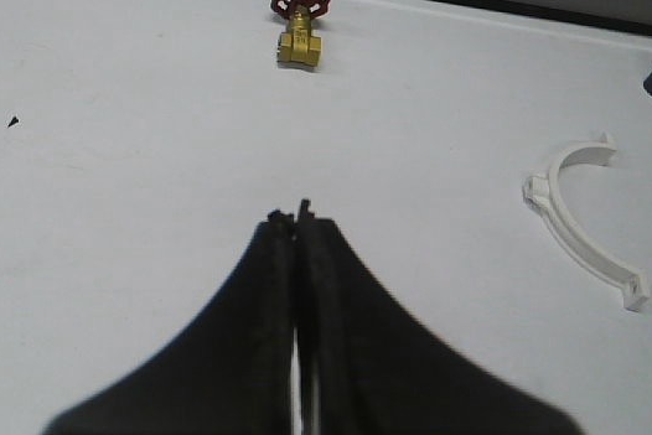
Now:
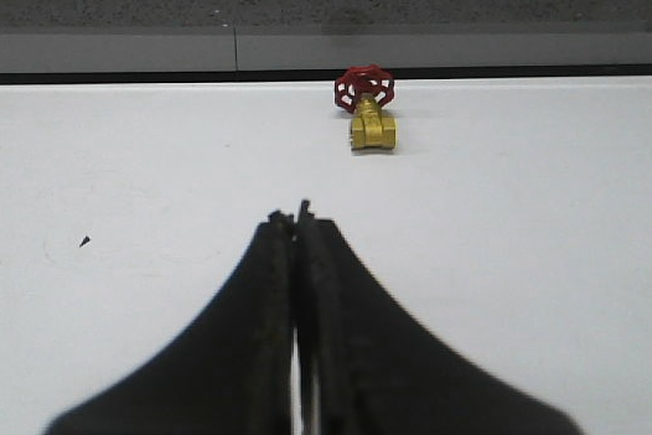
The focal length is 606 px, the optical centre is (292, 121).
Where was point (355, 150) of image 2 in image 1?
[280, 62]
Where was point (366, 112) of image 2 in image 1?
[297, 27]
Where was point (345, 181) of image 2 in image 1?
[265, 95]
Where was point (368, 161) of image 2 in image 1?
[290, 77]
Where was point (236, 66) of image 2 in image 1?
out of view
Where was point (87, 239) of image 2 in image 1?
[15, 120]
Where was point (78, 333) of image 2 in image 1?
[5, 216]
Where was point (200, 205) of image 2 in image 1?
[127, 99]
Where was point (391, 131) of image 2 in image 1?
[315, 52]
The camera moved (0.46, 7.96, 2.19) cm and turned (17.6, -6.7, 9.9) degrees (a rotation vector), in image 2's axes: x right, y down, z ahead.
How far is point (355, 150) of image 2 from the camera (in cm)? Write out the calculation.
Match in image 1: (280, 62)
Lens distortion: small
Without the rotation = (280, 62) rotated by (-17.6, 6.7, -9.9) degrees = (358, 246)
Parallax in y = 246 − 150 = 96 px
Pixels from centre = 246 − 121 = 125 px
Depth = (focal length × move down − pixels from centre × move ahead) ÷ parallax = (606 × 7.96 − 125 × 2.19) ÷ 96 = (4823.76 − 273.75) ÷ 96 = 4550.01 ÷ 96 = 47.4 cm
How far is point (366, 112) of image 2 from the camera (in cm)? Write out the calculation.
Match in image 1: (297, 27)
Lens distortion: small
Without the rotation = (297, 27) rotated by (-17.6, 6.7, -9.9) degrees = (368, 208)
Parallax in y = 208 − 112 = 96 px
Pixels from centre = 208 − 121 = 87 px
Depth = (focal length × move down − pixels from centre × move ahead) ÷ parallax = (606 × 7.96 − 87 × 2.19) ÷ 96 = (4823.76 − 190.53) ÷ 96 = 4633.23 ÷ 96 = 48.3 cm
